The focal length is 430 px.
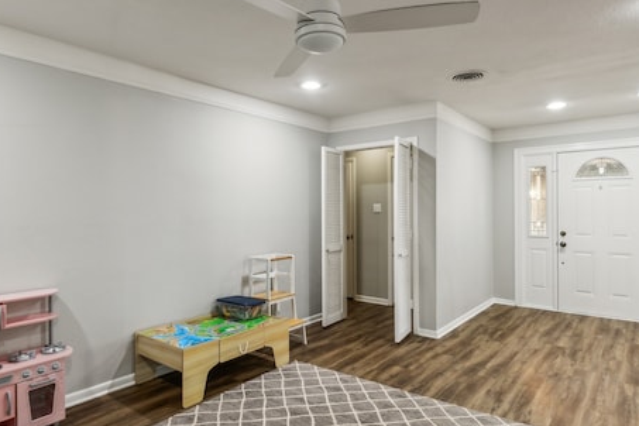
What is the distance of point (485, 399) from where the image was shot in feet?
10.5

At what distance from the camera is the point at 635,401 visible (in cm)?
321

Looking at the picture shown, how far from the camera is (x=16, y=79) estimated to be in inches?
104

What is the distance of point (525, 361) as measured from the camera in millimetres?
3979

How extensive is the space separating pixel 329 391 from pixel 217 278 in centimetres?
145

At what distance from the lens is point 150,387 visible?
3.26m

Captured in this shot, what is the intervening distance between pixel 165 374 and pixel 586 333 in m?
4.41

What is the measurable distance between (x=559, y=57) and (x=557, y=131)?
2847mm

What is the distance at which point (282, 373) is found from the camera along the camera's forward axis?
3564mm

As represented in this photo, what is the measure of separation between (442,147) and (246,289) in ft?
8.37

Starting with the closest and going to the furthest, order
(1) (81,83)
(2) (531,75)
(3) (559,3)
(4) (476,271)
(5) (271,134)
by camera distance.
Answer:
(3) (559,3) → (1) (81,83) → (2) (531,75) → (5) (271,134) → (4) (476,271)

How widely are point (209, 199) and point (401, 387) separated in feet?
7.41

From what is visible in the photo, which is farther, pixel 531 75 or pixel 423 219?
pixel 423 219

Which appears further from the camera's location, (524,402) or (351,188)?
(351,188)

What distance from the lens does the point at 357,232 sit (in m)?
6.62

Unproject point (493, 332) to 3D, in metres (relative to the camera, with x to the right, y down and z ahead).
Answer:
(1.92, 1.33, 4.89)

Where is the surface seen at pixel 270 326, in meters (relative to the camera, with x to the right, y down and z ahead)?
(-0.43, 0.96, 3.63)

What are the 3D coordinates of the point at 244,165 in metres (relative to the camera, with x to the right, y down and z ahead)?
(-0.75, -0.47, 4.23)

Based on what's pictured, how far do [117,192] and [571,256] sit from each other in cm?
551

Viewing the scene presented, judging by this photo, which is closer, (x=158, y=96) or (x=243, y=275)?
(x=158, y=96)

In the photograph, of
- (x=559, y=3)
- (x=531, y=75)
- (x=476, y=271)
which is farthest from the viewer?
(x=476, y=271)

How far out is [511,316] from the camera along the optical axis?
558 centimetres

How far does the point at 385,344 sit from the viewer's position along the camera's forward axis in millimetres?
4412
